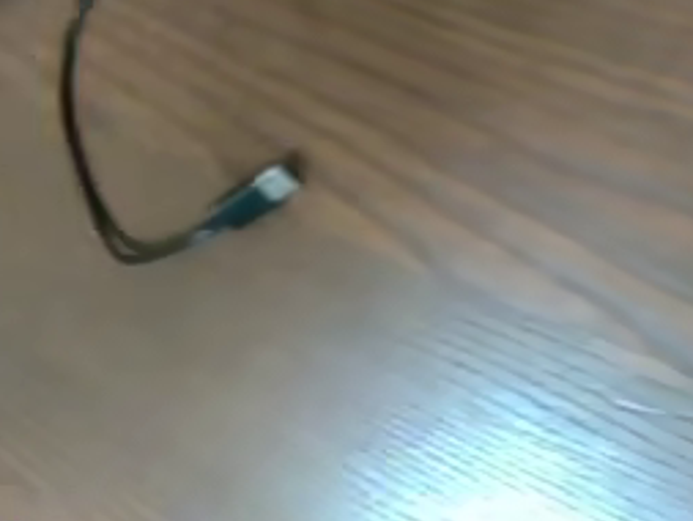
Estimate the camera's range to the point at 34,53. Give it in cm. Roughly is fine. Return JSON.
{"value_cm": 42}
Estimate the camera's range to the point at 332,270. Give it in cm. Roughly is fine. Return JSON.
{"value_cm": 34}
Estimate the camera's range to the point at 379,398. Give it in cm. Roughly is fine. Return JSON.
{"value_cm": 34}
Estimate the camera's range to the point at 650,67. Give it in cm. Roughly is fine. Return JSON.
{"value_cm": 28}
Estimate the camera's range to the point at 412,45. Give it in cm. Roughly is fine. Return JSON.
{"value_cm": 32}
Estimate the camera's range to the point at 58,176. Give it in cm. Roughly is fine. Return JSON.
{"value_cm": 42}
